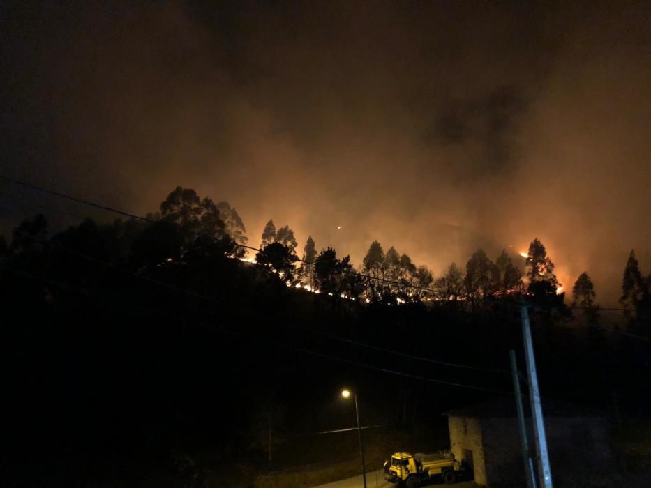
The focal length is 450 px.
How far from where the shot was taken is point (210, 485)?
25312mm

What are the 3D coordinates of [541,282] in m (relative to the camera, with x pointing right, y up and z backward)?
(24.92, -4.48, -51.94)

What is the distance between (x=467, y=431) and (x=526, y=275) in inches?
1516

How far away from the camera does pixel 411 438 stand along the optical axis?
119 feet

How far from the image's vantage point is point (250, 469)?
1067 inches

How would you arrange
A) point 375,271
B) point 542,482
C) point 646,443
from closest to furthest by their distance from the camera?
point 542,482
point 646,443
point 375,271

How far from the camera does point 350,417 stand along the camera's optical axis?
3641 cm

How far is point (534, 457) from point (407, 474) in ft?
22.2

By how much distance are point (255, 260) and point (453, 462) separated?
75.6ft

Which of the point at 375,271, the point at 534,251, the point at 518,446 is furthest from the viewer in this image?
the point at 534,251

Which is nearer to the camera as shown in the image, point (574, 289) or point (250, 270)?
point (250, 270)

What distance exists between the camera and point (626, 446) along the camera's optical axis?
34.2m

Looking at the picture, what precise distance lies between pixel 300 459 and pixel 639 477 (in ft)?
65.8

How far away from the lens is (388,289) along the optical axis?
46.0m

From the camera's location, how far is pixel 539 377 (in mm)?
46781

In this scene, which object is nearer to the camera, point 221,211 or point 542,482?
point 542,482

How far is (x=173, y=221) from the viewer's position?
151 feet

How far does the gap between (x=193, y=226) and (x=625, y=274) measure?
5724 cm

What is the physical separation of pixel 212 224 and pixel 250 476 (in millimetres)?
27794

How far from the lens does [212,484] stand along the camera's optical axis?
25.4 m

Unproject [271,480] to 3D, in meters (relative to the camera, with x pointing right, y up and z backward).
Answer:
(-3.11, -13.72, -26.02)

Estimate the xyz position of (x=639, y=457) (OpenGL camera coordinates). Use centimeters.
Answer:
(2154, -1467, -3083)

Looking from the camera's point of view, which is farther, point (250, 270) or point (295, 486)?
point (250, 270)
